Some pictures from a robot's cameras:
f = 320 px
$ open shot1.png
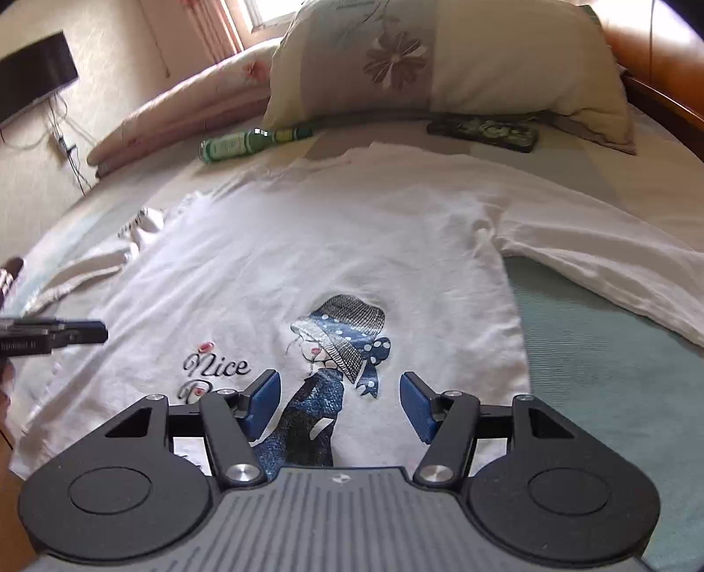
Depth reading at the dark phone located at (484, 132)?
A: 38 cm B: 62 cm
A

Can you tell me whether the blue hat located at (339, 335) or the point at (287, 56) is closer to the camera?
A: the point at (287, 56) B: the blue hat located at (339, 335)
B

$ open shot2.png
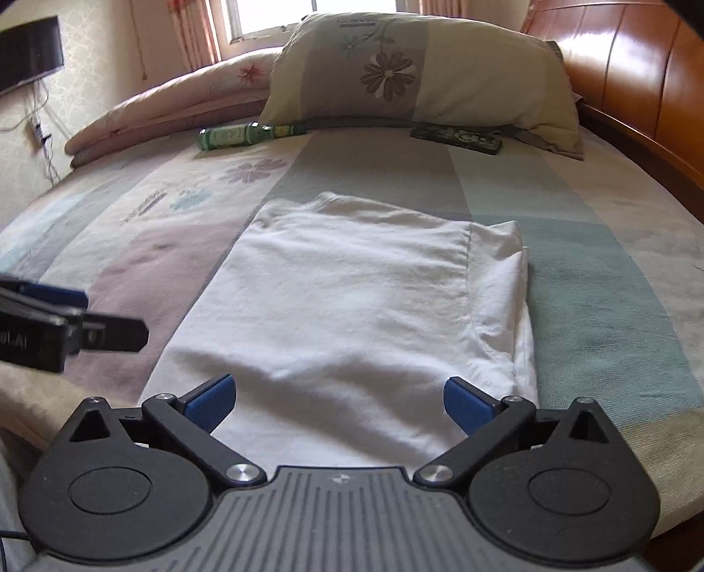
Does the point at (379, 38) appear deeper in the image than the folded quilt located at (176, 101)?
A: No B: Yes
A

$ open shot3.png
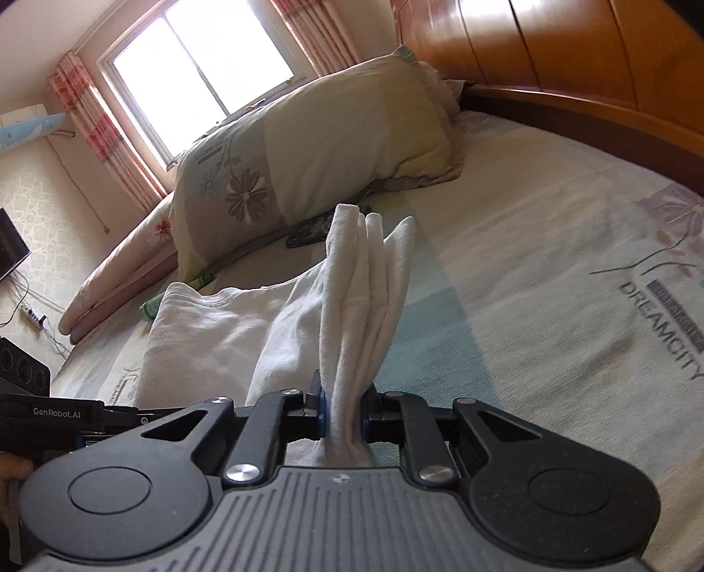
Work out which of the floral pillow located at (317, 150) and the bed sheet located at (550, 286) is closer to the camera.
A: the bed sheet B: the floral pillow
A

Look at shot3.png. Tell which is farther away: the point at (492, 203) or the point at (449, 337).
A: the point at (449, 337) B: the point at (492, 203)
B

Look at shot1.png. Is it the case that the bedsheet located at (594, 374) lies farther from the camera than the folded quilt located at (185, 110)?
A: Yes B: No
B

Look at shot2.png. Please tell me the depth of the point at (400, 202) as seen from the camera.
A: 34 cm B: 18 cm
A

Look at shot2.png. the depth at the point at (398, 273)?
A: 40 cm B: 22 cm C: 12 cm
B

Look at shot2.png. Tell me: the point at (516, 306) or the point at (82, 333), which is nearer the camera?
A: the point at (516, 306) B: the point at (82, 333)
B

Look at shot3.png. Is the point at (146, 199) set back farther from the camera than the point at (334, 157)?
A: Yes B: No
A

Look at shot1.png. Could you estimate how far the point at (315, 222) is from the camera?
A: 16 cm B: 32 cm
B

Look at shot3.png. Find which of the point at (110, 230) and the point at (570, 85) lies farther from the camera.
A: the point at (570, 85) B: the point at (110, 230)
B

